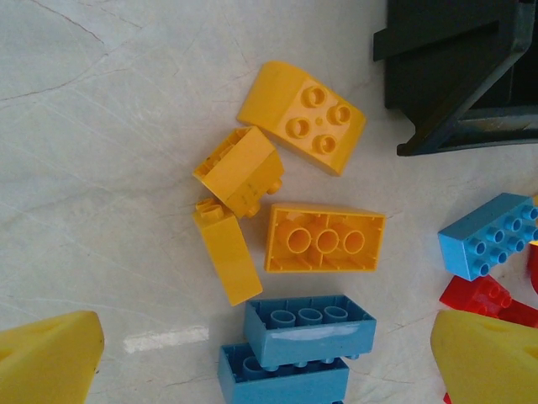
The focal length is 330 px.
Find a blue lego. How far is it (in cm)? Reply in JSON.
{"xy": [477, 243], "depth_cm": 19.9}
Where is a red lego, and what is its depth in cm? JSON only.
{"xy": [481, 296], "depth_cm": 21.5}
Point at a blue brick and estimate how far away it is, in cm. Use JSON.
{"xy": [318, 383], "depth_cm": 16.8}
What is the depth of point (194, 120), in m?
0.155
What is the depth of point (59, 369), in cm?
7.5
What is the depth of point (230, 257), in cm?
14.0
